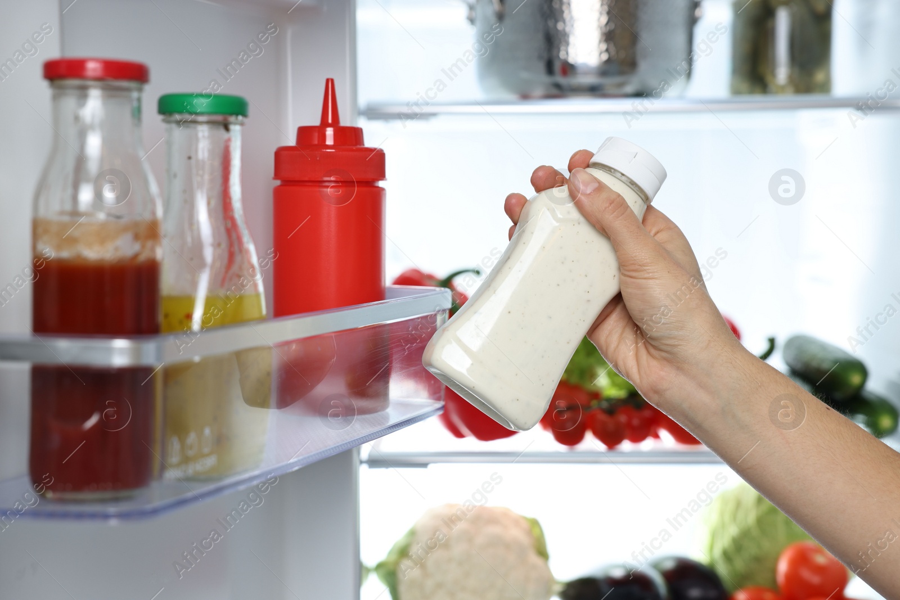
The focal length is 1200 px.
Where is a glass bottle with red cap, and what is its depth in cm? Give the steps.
Position in the image: (94, 282)
Edge pixels: (91, 497), (94, 58)
Size in pixels = √((94 - 91)² + (497 - 58)²) = 439 px
True size ≈ 20.1 cm
Depth = focal length · true size / size in pixels = 1200 · 20.1 / 439 = 54.9 cm
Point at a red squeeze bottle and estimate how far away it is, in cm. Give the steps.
Position in the image: (328, 217)
Edge pixels: (323, 308), (332, 80)
Size in pixels = √((332 - 323)² + (308 - 80)²) = 228 px
True size ≈ 13.0 cm
Depth = focal length · true size / size in pixels = 1200 · 13.0 / 228 = 68.4 cm
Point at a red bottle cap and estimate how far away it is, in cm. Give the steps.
Position in the image: (329, 150)
Edge pixels: (275, 150), (383, 151)
Size in pixels = √((383 - 275)² + (151 - 150)²) = 108 px
True size ≈ 6.1 cm
Depth = focal length · true size / size in pixels = 1200 · 6.1 / 108 = 67.8 cm
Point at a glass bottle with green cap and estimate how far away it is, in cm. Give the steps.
Position in the image: (210, 291)
Edge pixels: (199, 94), (218, 474)
Size in pixels = √((218 - 199)² + (474 - 94)²) = 380 px
True size ≈ 19.5 cm
Depth = focal length · true size / size in pixels = 1200 · 19.5 / 380 = 61.6 cm
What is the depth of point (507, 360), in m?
0.638
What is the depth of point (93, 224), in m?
0.548
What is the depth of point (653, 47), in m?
0.918
